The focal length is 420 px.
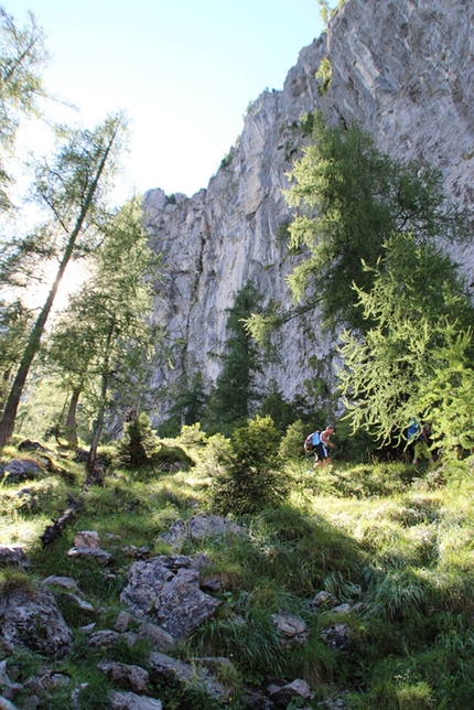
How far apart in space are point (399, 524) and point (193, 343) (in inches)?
2085

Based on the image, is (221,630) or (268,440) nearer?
(221,630)

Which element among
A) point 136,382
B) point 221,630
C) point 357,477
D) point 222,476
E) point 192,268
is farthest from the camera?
point 192,268

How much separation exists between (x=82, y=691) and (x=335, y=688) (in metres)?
2.40

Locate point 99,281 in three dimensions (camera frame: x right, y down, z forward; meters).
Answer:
(-4.21, -2.25, 12.95)

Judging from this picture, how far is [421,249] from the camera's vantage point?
9.38 meters

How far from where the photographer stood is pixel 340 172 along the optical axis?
42.8 feet

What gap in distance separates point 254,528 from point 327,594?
5.91ft

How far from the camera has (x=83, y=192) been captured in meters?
14.4

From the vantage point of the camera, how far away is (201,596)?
495cm

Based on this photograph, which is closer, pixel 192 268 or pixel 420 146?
pixel 420 146

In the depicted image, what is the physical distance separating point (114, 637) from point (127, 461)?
1030 centimetres

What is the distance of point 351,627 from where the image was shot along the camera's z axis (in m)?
4.74

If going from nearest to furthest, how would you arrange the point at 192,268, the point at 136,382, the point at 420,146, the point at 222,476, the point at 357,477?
1. the point at 222,476
2. the point at 357,477
3. the point at 136,382
4. the point at 420,146
5. the point at 192,268

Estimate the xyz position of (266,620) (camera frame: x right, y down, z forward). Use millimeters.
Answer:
(333, 3018, 4801)

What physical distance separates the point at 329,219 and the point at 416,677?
11.4m

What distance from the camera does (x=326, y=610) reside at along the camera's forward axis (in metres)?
5.18

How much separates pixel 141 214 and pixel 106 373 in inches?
285

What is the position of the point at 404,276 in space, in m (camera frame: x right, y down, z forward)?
(3.37, -1.59, 8.52)

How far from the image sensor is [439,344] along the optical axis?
8.16 meters

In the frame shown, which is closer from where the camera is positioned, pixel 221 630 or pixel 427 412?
pixel 221 630

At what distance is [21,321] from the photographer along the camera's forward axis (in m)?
12.4

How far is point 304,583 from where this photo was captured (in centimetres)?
572
